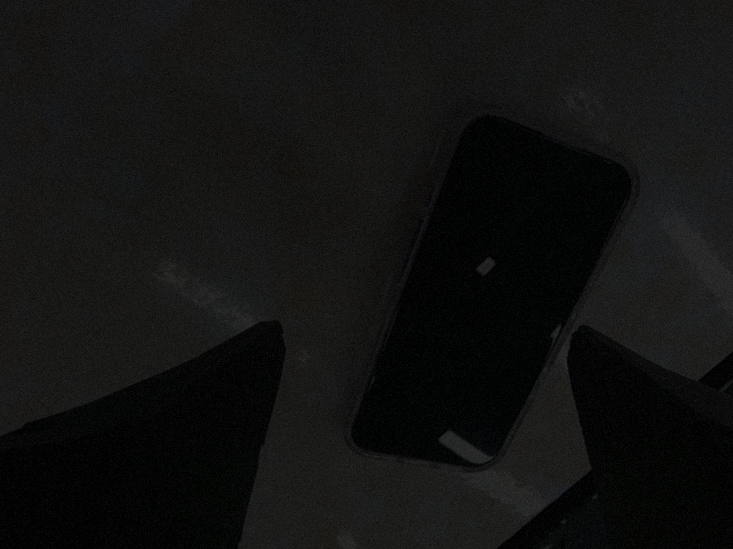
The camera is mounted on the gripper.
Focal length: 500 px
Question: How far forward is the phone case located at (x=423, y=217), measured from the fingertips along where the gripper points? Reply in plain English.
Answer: Approx. 1.9 in.

